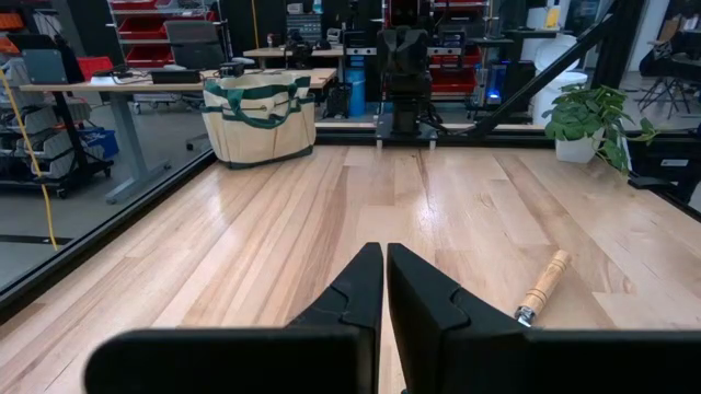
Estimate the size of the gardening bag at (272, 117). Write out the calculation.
True size ≈ 19.2 cm
Edge pixels: (206, 126), (314, 113)
Apparent size = sqrt((314 - 206)^2 + (126 - 113)^2) = 109 px
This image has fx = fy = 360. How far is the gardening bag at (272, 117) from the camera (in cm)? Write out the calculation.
Depth = focal length * true size / apparent size = 360 * 19.2 / 109 = 63.4 cm
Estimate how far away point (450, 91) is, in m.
4.55
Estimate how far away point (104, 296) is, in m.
0.34
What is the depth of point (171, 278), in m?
0.36
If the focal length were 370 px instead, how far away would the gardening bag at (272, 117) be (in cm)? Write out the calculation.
Depth = focal length * true size / apparent size = 370 * 19.2 / 109 = 65.2 cm
